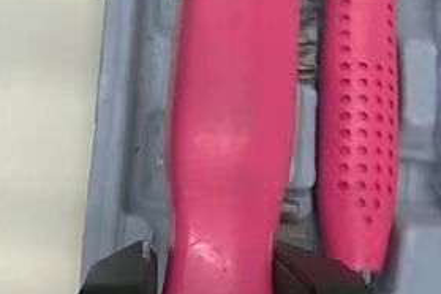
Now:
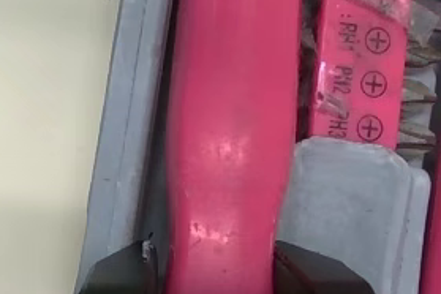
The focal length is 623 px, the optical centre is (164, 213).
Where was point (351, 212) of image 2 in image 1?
hidden
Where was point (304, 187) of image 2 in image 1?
hidden
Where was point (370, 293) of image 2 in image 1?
on the gripper
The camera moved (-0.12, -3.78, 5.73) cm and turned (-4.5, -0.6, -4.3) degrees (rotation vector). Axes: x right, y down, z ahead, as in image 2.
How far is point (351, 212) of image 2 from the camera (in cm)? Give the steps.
In image 1: hidden, so can't triangulate
Estimated depth ≈ 10.6 cm
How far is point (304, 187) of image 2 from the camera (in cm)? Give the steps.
In image 1: hidden, so can't triangulate
Estimated depth ≈ 10.6 cm
